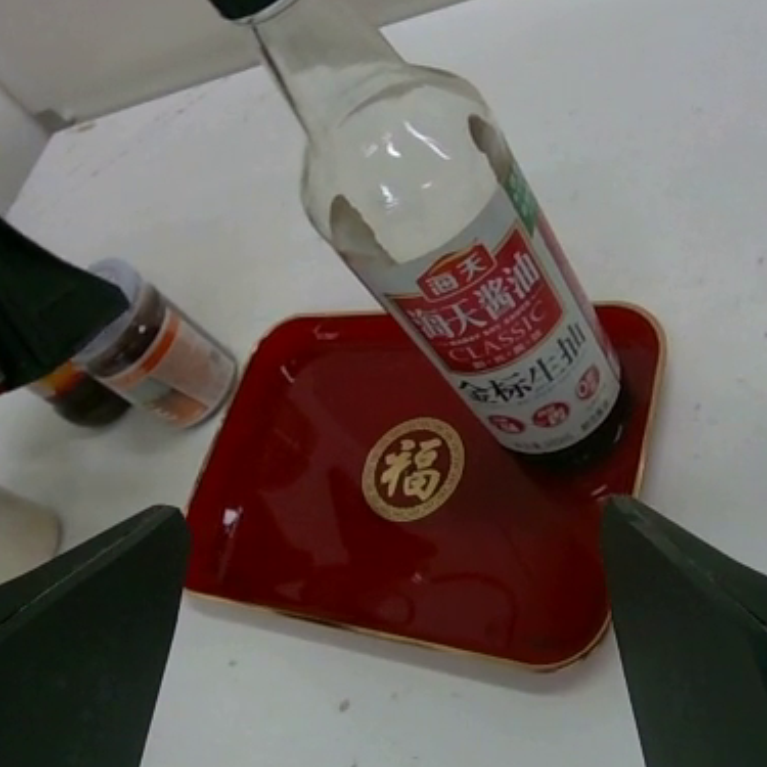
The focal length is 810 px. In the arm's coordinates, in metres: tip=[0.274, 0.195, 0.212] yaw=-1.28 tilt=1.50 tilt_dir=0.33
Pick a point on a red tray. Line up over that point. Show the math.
Red tray: pixel (485, 569)
Spot straight below the gripper: (656, 741)
Error right in the image ≈ -0.059 m
Error up in the image ≈ 0.077 m
Image right, in the arm's axes = (cos(yaw), sin(yaw)) = (cos(-1.28), sin(-1.28)) = (0.287, -0.958)
Image up, in the arm's axes = (-sin(yaw), cos(yaw)) = (0.958, 0.287)
Move = error right · image right + error up · image up = -0.059 · (0.287, -0.958) + 0.077 · (0.958, 0.287) = (0.057, 0.079) m
Goal = tip + move = (0.274, 0.195) + (0.057, 0.079) = (0.331, 0.274) m
Distance to move = √(0.057² + 0.079²) = 0.097 m
Lined up already (within 0.02 m)? 0.097 ≥ 0.02, so no
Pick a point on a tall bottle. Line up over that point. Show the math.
Tall bottle: pixel (418, 193)
Spot straight below the gripper: (656, 741)
Error right in the image ≈ -0.003 m
Error up in the image ≈ 0.113 m
Image right, in the arm's axes = (cos(yaw), sin(yaw)) = (cos(-1.28), sin(-1.28)) = (0.287, -0.958)
Image up, in the arm's axes = (-sin(yaw), cos(yaw)) = (0.958, 0.287)
Move = error right · image right + error up · image up = -0.003 · (0.287, -0.958) + 0.113 · (0.958, 0.287) = (0.107, 0.035) m
Goal = tip + move = (0.274, 0.195) + (0.107, 0.035) = (0.381, 0.230) m
Distance to move = √(0.107² + 0.035²) = 0.113 m
Lined up already (within 0.02 m)? 0.113 ≥ 0.02, so no
